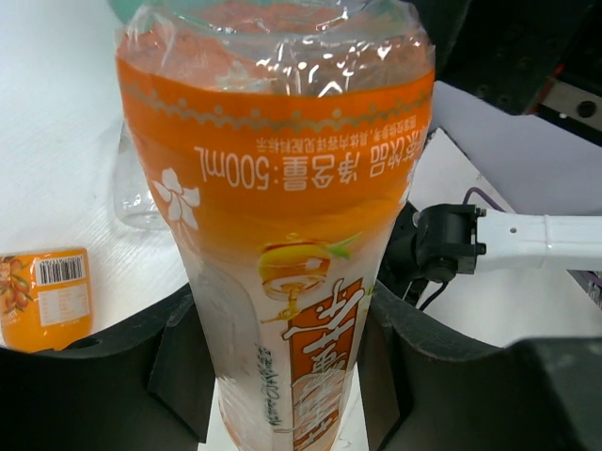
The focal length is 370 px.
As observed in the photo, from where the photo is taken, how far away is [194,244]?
0.08m

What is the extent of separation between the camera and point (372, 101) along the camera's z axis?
2.66 inches

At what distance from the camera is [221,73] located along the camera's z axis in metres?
0.06

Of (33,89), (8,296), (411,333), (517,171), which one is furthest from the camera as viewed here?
(517,171)

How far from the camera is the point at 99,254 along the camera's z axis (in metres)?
0.36

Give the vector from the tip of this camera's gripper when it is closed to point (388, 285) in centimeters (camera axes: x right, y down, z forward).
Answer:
(12.4, 6.0, 36.8)

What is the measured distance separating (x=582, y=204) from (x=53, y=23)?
828mm

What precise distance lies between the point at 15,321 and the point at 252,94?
0.32 meters

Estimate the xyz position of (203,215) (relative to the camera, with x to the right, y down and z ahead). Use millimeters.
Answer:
(-20, -3, 73)

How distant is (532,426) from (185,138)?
63 mm

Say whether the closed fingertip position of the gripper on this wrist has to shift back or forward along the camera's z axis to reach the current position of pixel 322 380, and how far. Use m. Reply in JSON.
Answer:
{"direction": "back", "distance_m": 0.036}

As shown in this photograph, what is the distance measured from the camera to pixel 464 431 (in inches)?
2.02

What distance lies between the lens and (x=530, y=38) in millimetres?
134

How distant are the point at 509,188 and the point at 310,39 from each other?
0.74m

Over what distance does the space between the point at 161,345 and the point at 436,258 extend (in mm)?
397

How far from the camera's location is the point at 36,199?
0.35m

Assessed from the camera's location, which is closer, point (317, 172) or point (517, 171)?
point (317, 172)

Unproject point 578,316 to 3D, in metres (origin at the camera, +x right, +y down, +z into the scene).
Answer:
(0.588, 0.182, 0.777)

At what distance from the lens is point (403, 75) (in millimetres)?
70

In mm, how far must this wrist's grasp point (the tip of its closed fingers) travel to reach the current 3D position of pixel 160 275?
283

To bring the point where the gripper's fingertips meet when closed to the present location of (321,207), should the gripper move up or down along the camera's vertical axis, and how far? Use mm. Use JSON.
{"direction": "up", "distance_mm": 21}

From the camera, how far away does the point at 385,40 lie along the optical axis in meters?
0.07

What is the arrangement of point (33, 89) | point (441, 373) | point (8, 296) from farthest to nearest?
point (33, 89)
point (8, 296)
point (441, 373)

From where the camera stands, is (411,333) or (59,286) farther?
(59,286)

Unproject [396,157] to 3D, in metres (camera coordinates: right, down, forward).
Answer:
(0.020, -0.015, 0.077)

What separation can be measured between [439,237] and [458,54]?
0.993ft
